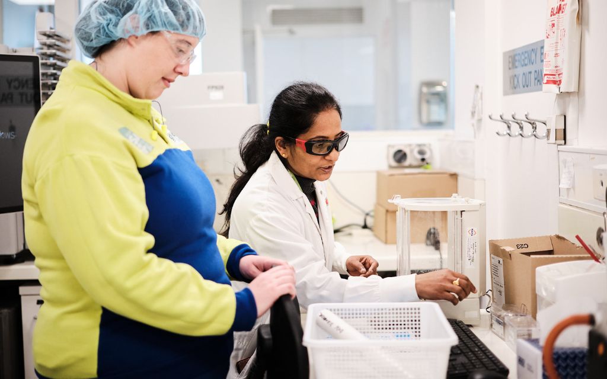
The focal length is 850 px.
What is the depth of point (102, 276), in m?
1.622
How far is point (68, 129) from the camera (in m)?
1.642
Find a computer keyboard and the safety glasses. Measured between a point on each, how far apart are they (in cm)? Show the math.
Computer keyboard: at (470, 354), depth ≈ 188.3 cm
Safety glasses: at (322, 145), depth ≈ 231.2 cm
Offset across the image ≈ 58.2 cm
Depth offset = 231.2 − 188.3 = 42.9 cm
Straight-line distance = √(offset across the image² + depth offset²) = √(58.2² + 42.9²) = 72.3 cm
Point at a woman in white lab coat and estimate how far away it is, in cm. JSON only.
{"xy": [305, 212], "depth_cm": 238.3}
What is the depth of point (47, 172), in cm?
162.9
